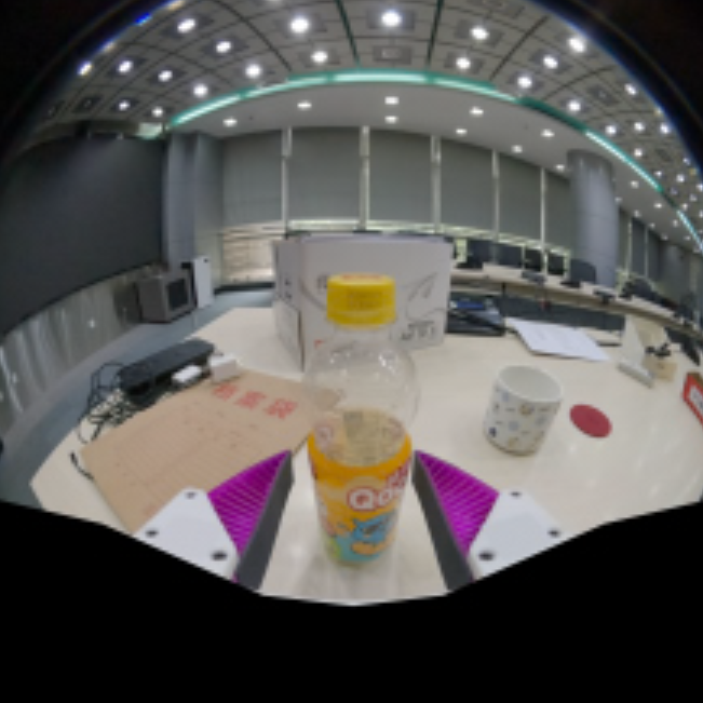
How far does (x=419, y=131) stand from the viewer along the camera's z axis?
3872 millimetres

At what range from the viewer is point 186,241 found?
359.5cm

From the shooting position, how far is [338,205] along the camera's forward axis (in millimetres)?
4572

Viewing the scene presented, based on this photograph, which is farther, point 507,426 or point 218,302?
point 218,302

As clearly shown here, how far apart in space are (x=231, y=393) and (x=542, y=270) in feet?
21.93

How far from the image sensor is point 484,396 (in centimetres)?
40.8

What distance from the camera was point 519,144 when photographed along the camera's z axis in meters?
3.32

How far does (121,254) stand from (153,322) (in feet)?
3.55

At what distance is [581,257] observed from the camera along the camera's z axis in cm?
327.3

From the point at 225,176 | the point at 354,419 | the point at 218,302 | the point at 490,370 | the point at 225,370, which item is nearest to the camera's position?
the point at 354,419

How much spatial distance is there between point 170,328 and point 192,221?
1.83m

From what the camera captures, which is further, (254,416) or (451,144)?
(451,144)

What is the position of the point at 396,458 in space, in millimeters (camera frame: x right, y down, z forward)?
(24, 56, 140)

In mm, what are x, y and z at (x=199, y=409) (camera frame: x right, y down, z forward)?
(-225, 86, 369)

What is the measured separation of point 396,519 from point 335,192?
5213 mm

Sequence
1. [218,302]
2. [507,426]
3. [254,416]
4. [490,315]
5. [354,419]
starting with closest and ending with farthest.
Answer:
[354,419]
[507,426]
[254,416]
[490,315]
[218,302]

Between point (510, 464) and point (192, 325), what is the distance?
3.39 meters

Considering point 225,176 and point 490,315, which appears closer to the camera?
point 490,315

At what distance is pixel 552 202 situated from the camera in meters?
4.54

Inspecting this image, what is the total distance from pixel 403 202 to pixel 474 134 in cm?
200.9

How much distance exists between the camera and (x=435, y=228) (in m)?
4.83

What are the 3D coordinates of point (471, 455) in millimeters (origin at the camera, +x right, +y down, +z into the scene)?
(141, 122, 297)

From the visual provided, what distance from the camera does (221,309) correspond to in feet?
11.51
